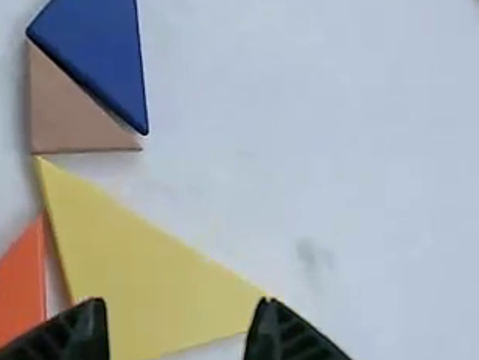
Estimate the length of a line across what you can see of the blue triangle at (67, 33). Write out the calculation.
Actual size ~ 3.1 cm
Edges: (29, 37), (137, 26)
Size in pixels = sqrt((137 - 29)**2 + (37 - 26)**2) = 109 px
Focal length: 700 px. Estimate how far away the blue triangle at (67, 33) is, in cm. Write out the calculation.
Depth = focal length * actual size / size in pixels = 700 * 3.1 / 109 = 19.9 cm
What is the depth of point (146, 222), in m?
0.204
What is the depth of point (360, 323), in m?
0.222
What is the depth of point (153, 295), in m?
0.204
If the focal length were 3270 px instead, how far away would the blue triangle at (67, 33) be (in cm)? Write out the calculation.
Depth = focal length * actual size / size in pixels = 3270 * 3.1 / 109 = 93.0 cm
